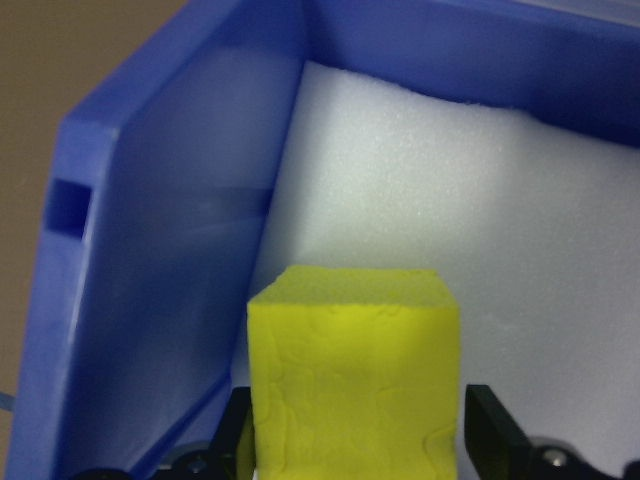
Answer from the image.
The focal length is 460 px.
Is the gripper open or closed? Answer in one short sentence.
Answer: The gripper is open, with its fingers apart on either side of a block.
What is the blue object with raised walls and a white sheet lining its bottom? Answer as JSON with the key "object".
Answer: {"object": "bin"}
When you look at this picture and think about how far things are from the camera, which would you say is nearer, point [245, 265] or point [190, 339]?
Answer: point [190, 339]
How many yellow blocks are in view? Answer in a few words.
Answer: One yellow block
